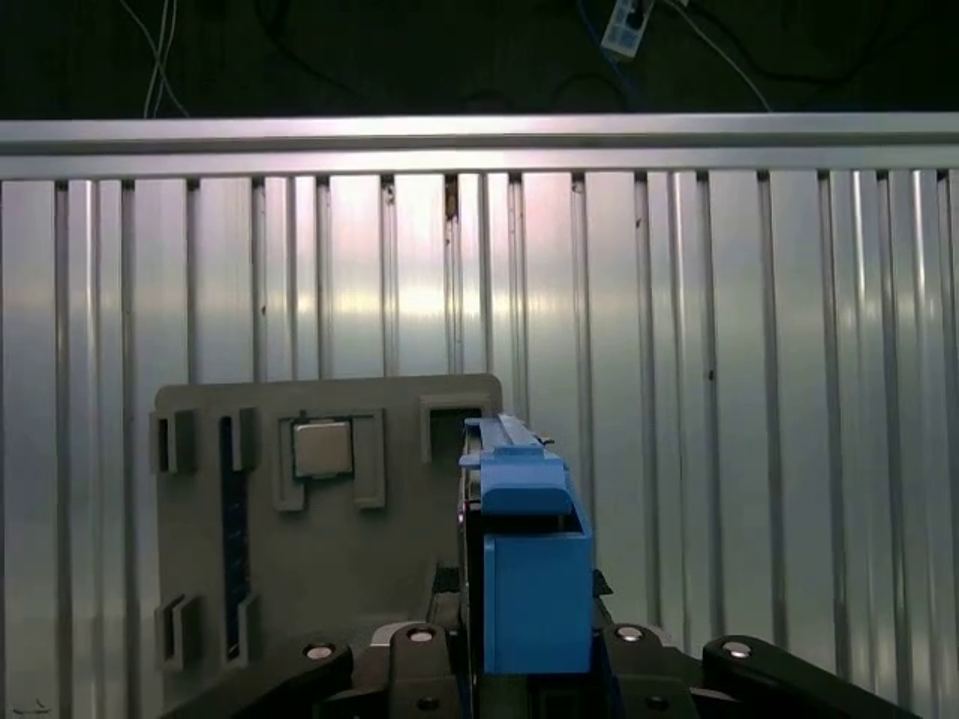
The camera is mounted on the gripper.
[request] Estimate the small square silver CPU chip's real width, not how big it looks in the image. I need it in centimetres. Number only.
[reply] 3.2
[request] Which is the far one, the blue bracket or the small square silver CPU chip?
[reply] small square silver CPU chip
